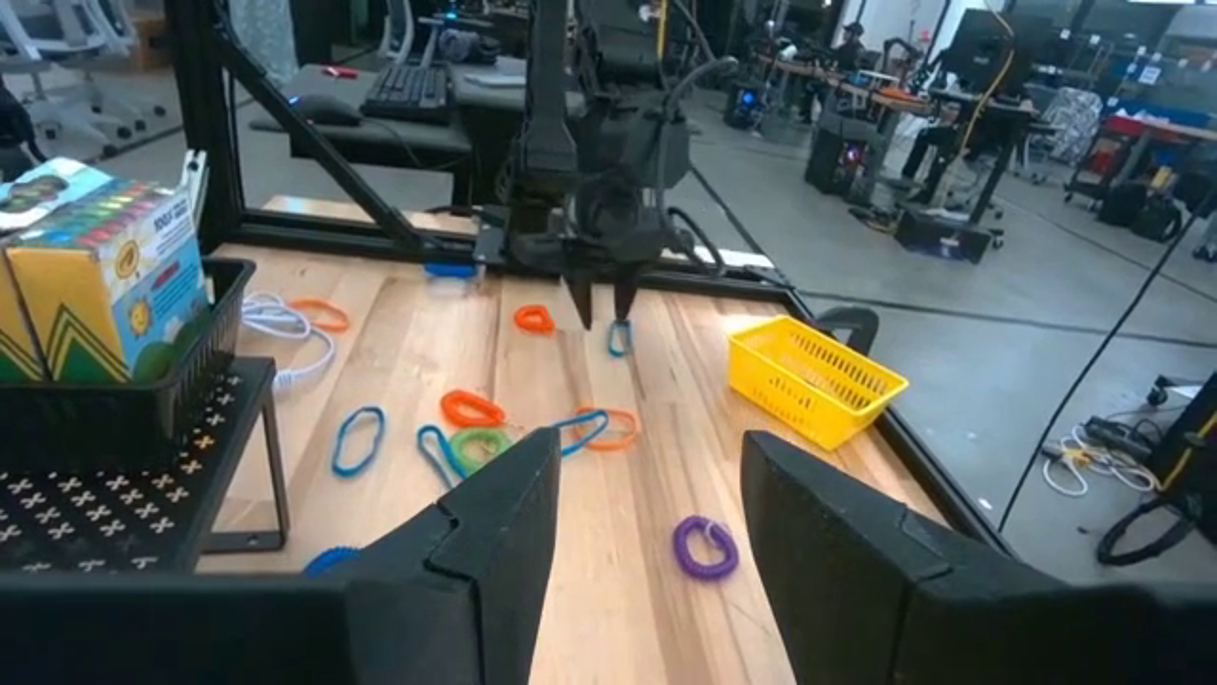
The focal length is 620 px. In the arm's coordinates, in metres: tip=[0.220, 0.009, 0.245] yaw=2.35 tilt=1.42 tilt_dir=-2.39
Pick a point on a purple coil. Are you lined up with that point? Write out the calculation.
Purple coil: at (719, 569)
Where the gripper would land if it went straight down: below the image
Offset right in the image ≈ 0.113 m
Offset up in the image ≈ 0.209 m
Image right, in the arm's axes = (cos(yaw), sin(yaw)) = (cos(2.35), sin(2.35)) = (-0.703, 0.711)
Image up, in the arm's axes = (-sin(yaw), cos(yaw)) = (-0.711, -0.703)
Move = offset right × image right + offset up × image up = 0.113 × (-0.703, 0.711) + 0.209 × (-0.711, -0.703) = (-0.228, -0.067) m
New position = tip + move = (0.220, 0.009) + (-0.228, -0.067) = (-0.008, -0.058) m
Distance to move = √((-0.228)² + (-0.067)²) = 0.238 m
Lined up (within 0.02 m)? 0.238 ≥ 0.02, so no
